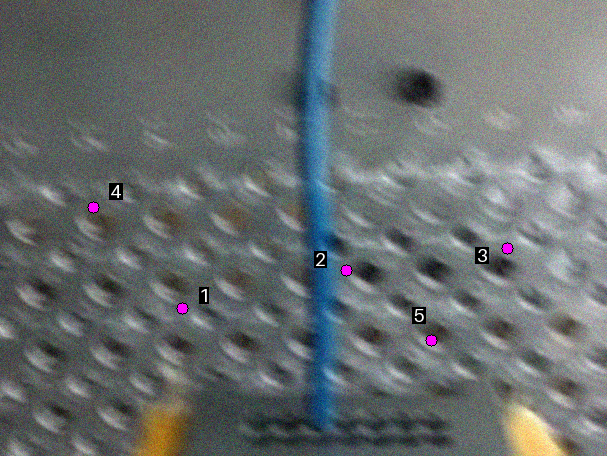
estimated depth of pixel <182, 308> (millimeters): 290
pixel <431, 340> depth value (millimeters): 295
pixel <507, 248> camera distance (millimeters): 285
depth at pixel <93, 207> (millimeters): 286
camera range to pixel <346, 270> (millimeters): 287
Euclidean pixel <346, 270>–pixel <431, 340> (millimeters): 36
